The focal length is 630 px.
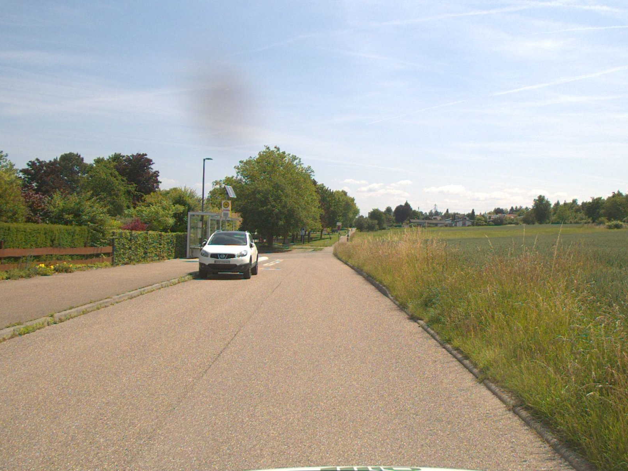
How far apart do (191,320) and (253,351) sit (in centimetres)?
314

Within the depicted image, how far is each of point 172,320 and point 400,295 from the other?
5184 millimetres

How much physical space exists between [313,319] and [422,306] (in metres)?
2.01

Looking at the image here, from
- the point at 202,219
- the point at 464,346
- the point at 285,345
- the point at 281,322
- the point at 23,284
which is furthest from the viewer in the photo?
the point at 202,219

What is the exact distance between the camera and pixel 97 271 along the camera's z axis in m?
21.2

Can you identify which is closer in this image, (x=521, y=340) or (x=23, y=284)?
(x=521, y=340)

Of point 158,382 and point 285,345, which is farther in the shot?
point 285,345

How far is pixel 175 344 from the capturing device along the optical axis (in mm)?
8768

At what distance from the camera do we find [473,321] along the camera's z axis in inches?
330

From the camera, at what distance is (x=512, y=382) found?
6.13m

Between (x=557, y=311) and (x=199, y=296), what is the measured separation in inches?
417

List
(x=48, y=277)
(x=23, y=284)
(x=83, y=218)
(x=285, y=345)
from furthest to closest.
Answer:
(x=83, y=218) > (x=48, y=277) > (x=23, y=284) > (x=285, y=345)

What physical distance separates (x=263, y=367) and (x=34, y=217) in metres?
17.2

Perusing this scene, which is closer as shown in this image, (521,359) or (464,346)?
(521,359)

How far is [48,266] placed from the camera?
18914 millimetres

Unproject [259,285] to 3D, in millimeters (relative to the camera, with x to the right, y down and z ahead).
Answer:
(-1607, 1415, 18805)

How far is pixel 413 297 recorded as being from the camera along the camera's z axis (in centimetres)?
1270

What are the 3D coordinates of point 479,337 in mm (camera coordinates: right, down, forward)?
(2032, 1193, 7711)

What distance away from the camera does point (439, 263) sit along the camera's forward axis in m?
13.3

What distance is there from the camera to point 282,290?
1741 cm

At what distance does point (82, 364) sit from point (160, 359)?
86 centimetres

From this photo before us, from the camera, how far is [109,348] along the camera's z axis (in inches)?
332

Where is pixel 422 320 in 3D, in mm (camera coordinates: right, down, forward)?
(1886, 1399, 10968)
